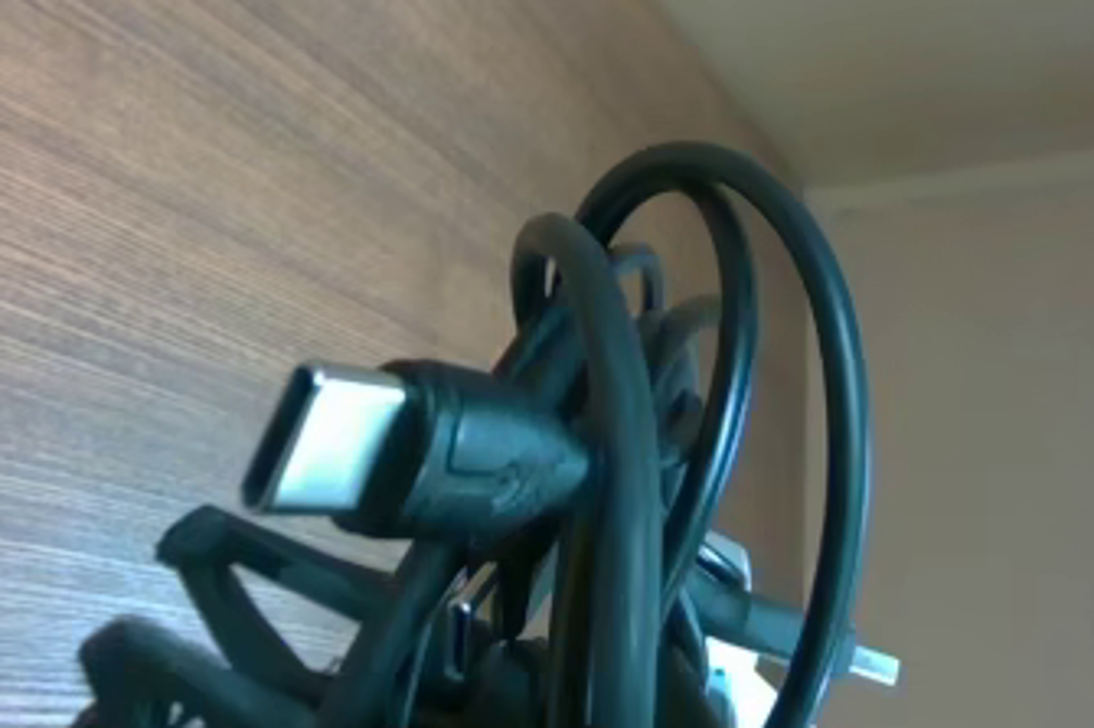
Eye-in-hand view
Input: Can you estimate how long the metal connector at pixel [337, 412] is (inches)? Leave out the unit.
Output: 0.5
